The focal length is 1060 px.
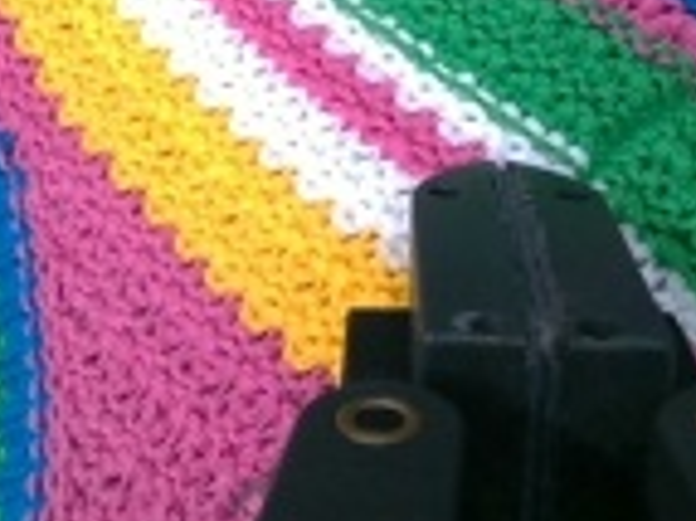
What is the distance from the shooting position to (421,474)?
0.208 ft

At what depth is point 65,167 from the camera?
12.6cm

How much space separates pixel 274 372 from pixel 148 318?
0.091 feet

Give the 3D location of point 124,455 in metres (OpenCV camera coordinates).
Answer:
(-0.020, 0.017, 0.099)

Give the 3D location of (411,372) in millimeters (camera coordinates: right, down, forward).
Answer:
(5, 8, 82)

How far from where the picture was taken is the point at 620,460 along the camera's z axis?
0.073m

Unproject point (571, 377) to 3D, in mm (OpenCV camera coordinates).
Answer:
(15, 8, 71)

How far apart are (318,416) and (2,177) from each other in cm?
7.4

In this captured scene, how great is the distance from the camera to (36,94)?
0.131 m

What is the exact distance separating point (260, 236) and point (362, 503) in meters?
0.055

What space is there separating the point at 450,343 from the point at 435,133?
3.9cm

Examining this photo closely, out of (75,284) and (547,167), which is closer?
(547,167)

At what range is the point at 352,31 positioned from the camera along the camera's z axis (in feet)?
0.395

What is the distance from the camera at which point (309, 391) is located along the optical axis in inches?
3.65

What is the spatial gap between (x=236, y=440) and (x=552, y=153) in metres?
0.038

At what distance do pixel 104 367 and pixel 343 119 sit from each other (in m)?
0.037

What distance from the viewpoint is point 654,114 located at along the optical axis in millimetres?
100

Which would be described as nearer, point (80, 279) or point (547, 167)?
point (547, 167)

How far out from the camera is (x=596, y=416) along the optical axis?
7.2 centimetres

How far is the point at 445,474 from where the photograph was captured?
63 mm
